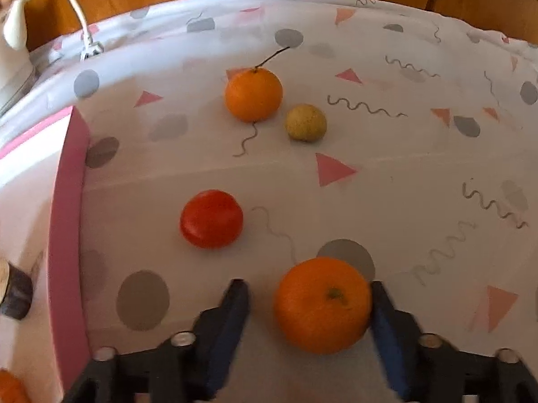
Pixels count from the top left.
- the small yellow-green fruit at (305, 123) width across: 3 cm
- the red tomato-like fruit at (211, 219) camera depth: 12 cm
- the bench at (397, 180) distance from viewpoint: 17 cm
- nearer of the small yellow-green fruit at (305, 123) and the pink-rimmed tray: the pink-rimmed tray
- range the red tomato-like fruit at (211, 219) to the pink-rimmed tray at (69, 215): 9 cm
